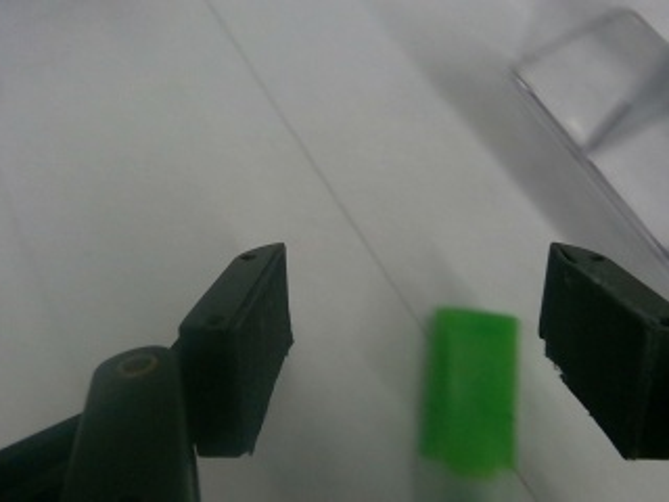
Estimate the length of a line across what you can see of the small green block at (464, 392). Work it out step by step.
True span ≈ 2.4 cm
Opposite edges: (422, 391), (516, 394)
Apparent span = sqrt((516 - 422)^2 + (394 - 391)^2) = 94 px
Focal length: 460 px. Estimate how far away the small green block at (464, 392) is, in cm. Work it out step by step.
Distance = focal length * true span / apparent span = 460 * 2.4 / 94 = 11.7 cm
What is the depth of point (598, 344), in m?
0.079
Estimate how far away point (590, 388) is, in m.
0.082
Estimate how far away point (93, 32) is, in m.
0.167
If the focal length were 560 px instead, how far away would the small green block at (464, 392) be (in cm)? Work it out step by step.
Distance = focal length * true span / apparent span = 560 * 2.4 / 94 = 14.3 cm
